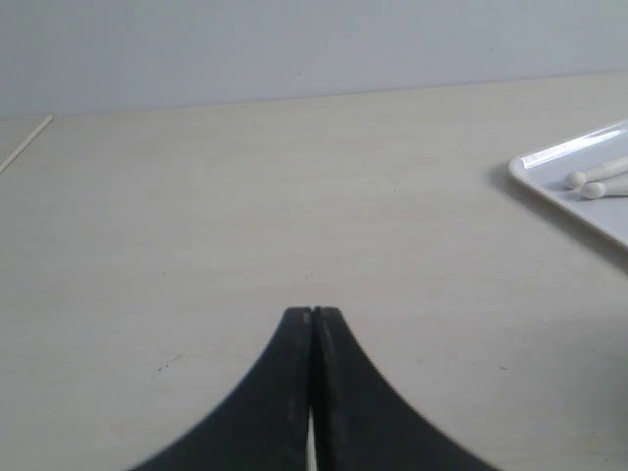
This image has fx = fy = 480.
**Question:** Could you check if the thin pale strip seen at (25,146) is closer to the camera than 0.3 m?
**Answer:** Nope

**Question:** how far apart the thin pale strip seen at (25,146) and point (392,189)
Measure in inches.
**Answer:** 18.4 in

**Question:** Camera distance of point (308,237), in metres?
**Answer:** 0.419 m

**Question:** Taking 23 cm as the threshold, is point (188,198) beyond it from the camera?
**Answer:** Yep

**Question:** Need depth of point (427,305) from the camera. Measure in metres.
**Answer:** 0.346 m

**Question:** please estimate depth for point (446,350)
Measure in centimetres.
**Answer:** 31.4 cm

